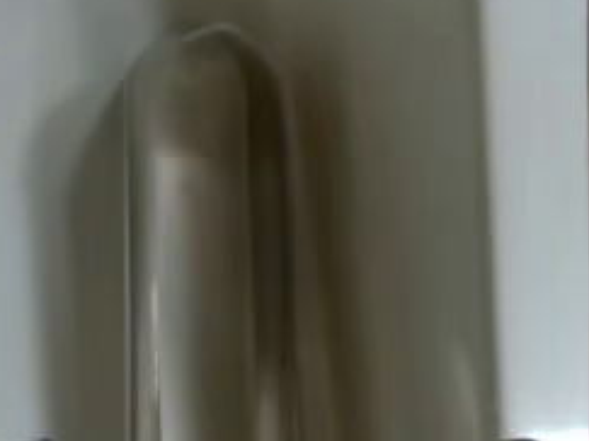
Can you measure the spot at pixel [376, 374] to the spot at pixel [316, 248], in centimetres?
2.9 centimetres.
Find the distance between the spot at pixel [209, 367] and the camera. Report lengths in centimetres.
14.3 centimetres.
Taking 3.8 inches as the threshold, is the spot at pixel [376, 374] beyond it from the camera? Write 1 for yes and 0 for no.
1
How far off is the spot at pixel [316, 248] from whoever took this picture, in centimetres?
14.9 centimetres.
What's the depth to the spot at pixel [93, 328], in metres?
0.137 metres.
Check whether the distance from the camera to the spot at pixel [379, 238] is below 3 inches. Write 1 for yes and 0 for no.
0
